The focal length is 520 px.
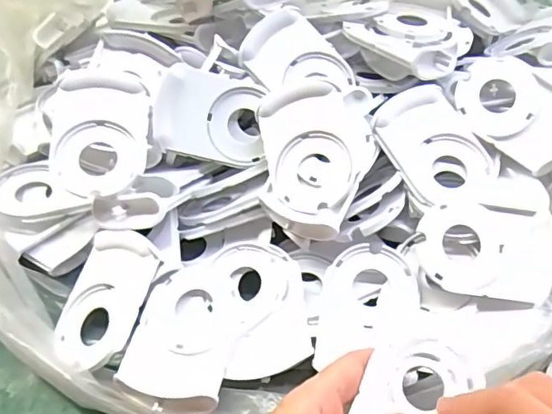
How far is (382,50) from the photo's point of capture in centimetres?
35.3

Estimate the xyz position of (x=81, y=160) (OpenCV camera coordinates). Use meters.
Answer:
(-0.123, -0.030, 0.341)

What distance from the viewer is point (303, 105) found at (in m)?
0.338

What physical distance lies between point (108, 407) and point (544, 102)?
1.053 feet

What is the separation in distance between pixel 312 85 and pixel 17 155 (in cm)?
23.1

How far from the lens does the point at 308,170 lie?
332 millimetres

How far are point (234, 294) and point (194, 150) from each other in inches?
4.02

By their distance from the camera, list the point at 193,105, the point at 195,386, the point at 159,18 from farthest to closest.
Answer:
the point at 159,18 → the point at 193,105 → the point at 195,386

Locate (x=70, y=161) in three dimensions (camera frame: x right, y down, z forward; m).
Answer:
(-0.129, -0.028, 0.339)

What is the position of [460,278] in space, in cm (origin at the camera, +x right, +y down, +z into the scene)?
(10.8, 4.2, 30.0)

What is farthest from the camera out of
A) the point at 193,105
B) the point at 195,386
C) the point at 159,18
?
the point at 159,18

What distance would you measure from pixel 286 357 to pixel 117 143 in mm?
173

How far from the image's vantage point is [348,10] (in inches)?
14.93

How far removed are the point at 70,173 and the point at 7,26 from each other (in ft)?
0.631

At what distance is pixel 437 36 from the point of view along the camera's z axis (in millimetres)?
369

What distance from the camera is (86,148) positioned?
344 mm

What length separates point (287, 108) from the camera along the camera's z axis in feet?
1.122

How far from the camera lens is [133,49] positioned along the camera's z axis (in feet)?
1.259

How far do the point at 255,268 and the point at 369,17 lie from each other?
0.201m

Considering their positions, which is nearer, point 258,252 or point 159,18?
point 258,252

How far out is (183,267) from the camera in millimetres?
333

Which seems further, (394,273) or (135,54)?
(135,54)

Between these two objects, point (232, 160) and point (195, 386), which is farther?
point (232, 160)
